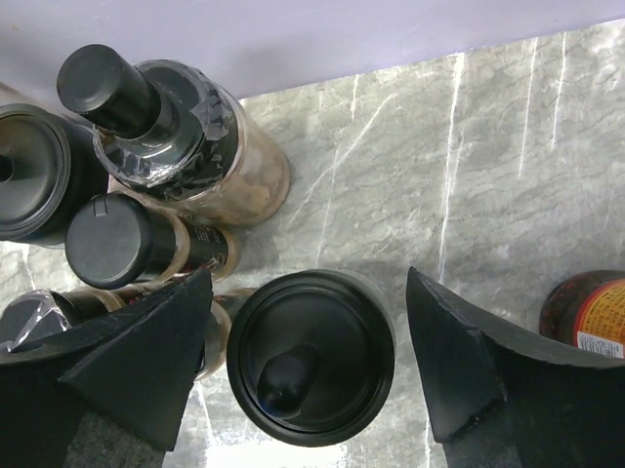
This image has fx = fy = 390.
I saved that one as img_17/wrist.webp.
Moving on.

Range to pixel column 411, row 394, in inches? 9.2 inches.
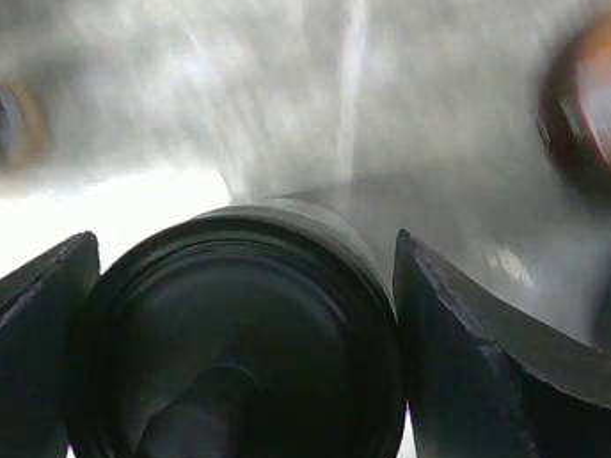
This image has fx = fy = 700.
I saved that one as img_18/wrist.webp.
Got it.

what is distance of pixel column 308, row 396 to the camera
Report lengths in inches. 4.7 inches.
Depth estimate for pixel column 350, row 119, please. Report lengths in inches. 8.9 inches.
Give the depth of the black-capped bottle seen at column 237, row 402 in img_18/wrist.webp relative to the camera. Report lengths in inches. 4.1 inches.
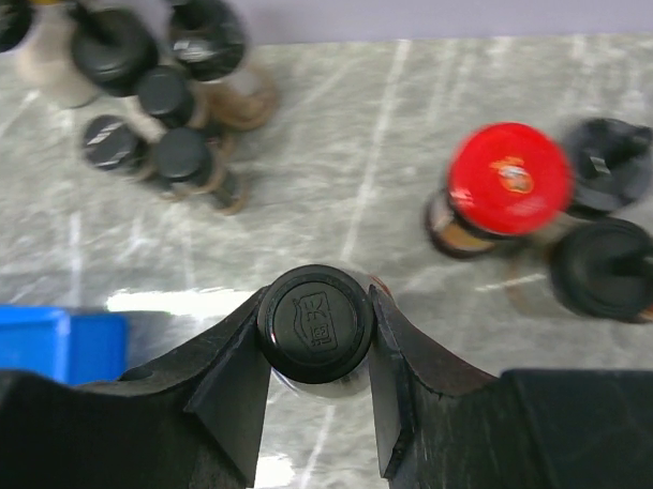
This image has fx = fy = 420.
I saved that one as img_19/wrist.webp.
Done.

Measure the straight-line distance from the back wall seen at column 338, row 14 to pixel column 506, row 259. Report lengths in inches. 10.3 inches.
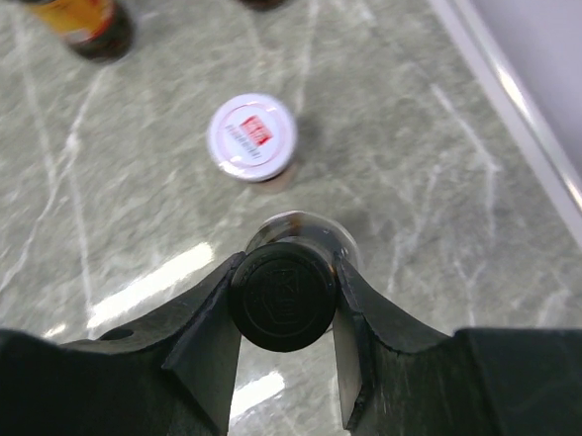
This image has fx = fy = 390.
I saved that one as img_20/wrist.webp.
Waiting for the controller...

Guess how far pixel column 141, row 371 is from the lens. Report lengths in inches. 2.1 inches.
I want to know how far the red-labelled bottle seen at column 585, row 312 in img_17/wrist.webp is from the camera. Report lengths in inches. 7.0 inches.
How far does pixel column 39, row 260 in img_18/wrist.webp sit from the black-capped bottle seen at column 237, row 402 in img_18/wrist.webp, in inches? 1.9 inches.
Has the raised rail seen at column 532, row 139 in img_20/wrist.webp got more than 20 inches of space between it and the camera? No.
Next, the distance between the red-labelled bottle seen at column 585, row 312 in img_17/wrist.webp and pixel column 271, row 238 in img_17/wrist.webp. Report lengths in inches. 7.0 inches.
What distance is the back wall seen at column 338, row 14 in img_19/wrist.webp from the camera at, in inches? 14.7 inches.
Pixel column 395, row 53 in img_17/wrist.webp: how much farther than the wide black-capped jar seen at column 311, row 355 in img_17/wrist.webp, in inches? 4.9 inches.
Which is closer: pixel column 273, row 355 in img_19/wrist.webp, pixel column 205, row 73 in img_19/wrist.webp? Pixel column 273, row 355 in img_19/wrist.webp.
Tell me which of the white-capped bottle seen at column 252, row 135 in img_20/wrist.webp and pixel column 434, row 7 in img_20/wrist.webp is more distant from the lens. Pixel column 434, row 7 in img_20/wrist.webp.
